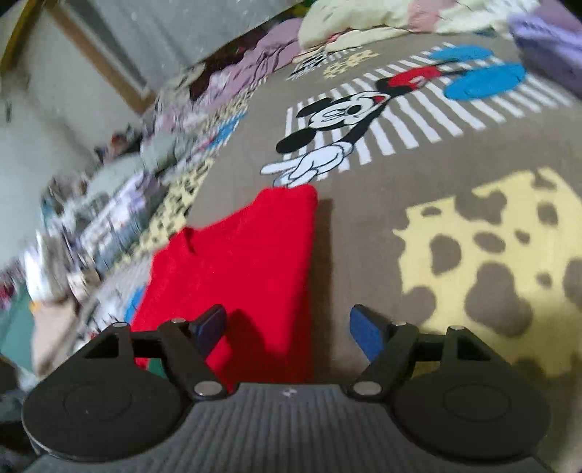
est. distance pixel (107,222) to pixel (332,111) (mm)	538
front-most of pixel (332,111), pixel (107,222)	pixel (332,111)
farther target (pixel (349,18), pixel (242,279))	pixel (349,18)
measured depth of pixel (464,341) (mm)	71
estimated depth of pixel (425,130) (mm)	220
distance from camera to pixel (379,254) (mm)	171
